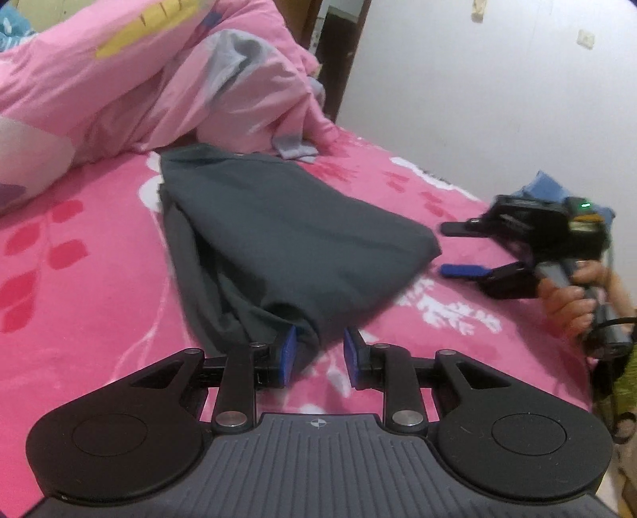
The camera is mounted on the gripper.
<question>Is the surface at (375, 47) less than 330 cm out from the lens? True or false?</question>
<answer>true</answer>
<question>From the camera, how far is the surface at (153, 416)? Use a full sentence.</question>
<answer>Seen from the camera, the surface at (153, 416) lies at a depth of 5.5 cm.</answer>
<question>what is distance of the surface at (366, 291) to the camera
Use a full sentence.</question>
<answer>The distance from the camera to the surface at (366, 291) is 20.1 cm.</answer>
